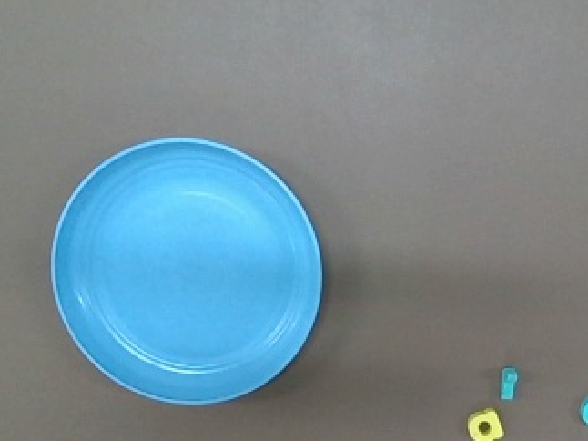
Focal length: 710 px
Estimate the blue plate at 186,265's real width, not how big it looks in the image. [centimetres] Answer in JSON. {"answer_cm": 19.8}
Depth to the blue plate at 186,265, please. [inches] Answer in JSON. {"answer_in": 21.1}
